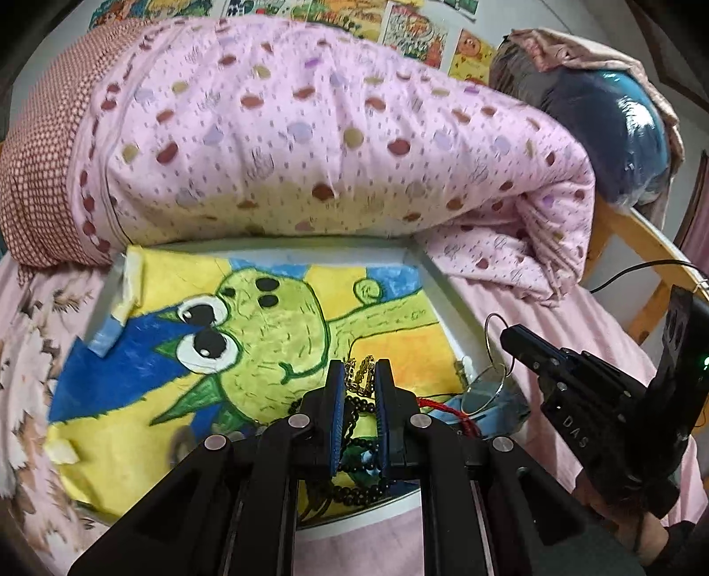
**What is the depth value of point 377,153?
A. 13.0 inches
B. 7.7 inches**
B

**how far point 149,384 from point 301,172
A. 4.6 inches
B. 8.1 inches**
B

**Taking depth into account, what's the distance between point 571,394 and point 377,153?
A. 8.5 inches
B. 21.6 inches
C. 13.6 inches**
A

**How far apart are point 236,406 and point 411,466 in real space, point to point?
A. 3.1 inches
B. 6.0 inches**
B

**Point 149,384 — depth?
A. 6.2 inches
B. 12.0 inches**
A

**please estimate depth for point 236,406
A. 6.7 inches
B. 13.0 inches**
A

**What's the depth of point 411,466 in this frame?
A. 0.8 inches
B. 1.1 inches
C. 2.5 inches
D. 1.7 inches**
C

